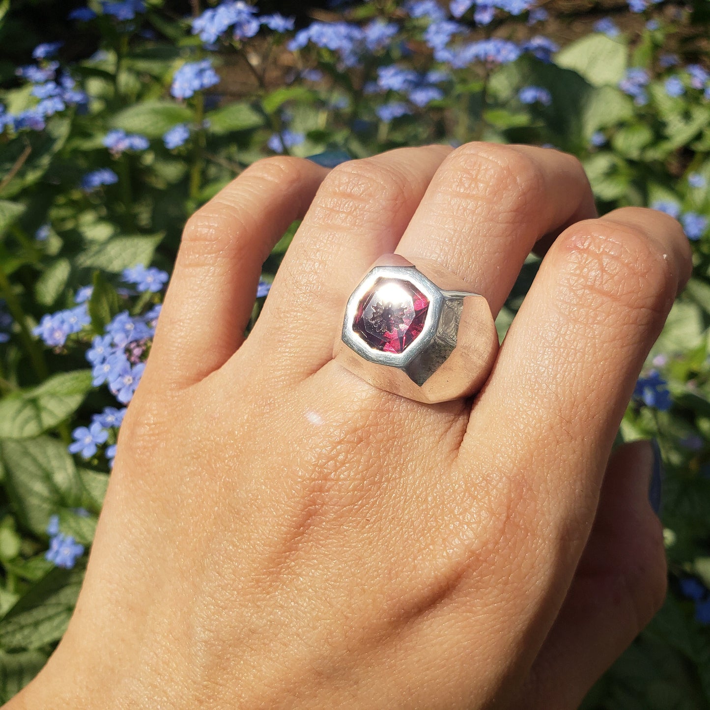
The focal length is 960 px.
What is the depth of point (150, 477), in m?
0.175
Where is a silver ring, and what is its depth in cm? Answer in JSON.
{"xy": [416, 332], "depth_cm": 14.7}
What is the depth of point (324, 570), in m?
0.155
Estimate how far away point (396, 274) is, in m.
0.150
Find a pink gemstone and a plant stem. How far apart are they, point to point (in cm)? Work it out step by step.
Pink gemstone: pixel (391, 314), depth ≈ 14.8 cm
Plant stem: pixel (198, 148), depth ≈ 31.0 cm
Gap across the image ≈ 8.2 cm
Depth gap = 31.0 - 14.8 = 16.2 cm
Distance = √(gap across the image² + depth gap²) = √(8.2² + 16.2²) = 18.2 cm
